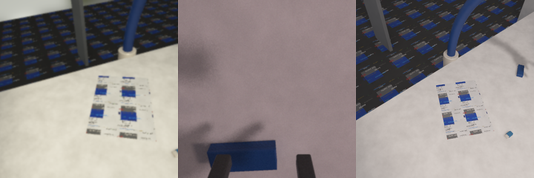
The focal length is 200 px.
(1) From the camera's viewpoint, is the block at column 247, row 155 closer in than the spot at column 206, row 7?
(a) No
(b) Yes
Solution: (a) No
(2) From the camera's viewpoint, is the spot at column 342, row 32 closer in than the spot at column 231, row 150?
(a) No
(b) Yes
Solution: (b) Yes
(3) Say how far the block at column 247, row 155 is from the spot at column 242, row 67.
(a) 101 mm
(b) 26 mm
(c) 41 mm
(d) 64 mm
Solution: (a) 101 mm
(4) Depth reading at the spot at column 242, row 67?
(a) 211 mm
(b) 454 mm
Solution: (a) 211 mm
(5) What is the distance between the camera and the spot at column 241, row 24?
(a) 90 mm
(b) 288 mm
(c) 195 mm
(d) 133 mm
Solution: (c) 195 mm
